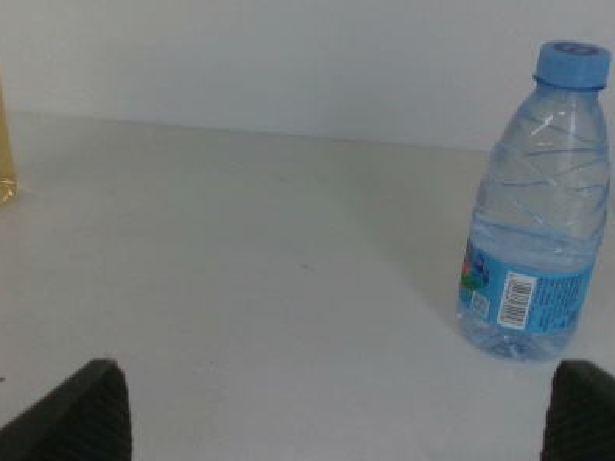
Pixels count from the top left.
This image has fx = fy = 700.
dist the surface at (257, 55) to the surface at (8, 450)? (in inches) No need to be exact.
22 in.
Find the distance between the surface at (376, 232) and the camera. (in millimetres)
507 mm.
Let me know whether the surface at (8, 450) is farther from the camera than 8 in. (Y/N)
N.
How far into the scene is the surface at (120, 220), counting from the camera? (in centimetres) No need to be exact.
49 cm.
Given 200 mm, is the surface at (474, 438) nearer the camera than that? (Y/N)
N.
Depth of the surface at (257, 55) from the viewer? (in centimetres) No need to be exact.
62 cm.
